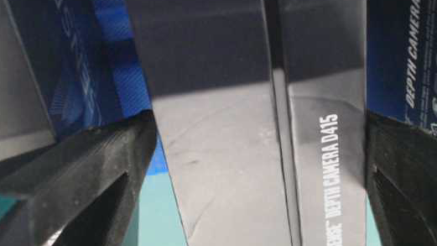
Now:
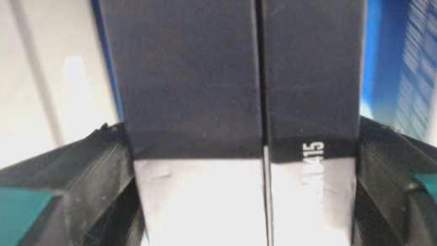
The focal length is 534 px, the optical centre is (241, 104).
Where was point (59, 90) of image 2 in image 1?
hidden
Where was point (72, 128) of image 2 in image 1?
hidden
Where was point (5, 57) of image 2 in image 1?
out of view
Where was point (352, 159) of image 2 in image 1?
moved
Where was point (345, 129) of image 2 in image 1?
moved
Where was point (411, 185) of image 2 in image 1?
on the gripper
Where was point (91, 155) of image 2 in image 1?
on the gripper
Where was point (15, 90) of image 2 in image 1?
out of view
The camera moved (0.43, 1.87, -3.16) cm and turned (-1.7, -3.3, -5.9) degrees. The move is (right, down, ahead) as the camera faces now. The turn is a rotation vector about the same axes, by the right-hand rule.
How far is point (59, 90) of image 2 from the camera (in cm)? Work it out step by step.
Same point in image 1: hidden, so can't triangulate
Estimated depth ≈ 17.5 cm
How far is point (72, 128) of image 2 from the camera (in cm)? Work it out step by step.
Same point in image 1: hidden, so can't triangulate
Estimated depth ≈ 18.5 cm
